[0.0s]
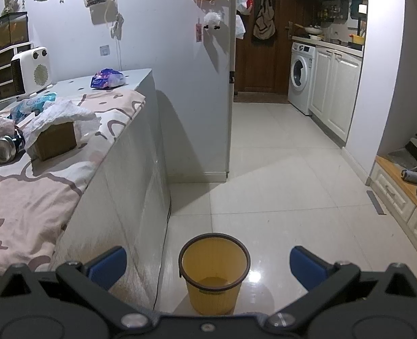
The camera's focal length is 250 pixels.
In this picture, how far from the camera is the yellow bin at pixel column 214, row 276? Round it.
1.0 m
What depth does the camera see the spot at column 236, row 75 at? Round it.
3.3 m
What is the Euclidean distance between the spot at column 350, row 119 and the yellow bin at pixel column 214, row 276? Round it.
1.7 m
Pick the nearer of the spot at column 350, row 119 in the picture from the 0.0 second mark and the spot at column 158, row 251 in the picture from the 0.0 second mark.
The spot at column 158, row 251 in the picture from the 0.0 second mark
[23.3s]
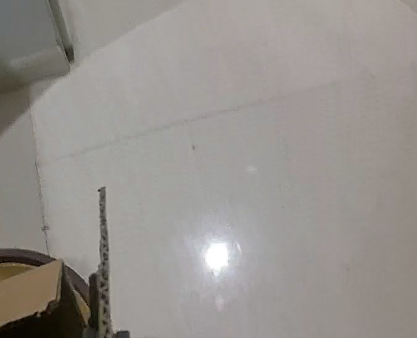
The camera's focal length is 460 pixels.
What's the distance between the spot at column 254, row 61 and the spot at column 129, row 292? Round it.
0.6 m
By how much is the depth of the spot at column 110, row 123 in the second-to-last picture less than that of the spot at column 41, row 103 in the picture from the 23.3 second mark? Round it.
0.5 m
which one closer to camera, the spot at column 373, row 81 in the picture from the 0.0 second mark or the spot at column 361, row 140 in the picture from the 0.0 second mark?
The spot at column 373, row 81 in the picture from the 0.0 second mark
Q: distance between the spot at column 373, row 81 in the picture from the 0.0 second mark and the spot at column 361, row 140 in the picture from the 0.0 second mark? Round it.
0.5 m
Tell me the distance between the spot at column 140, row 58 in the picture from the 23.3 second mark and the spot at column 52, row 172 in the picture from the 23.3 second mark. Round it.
0.4 m
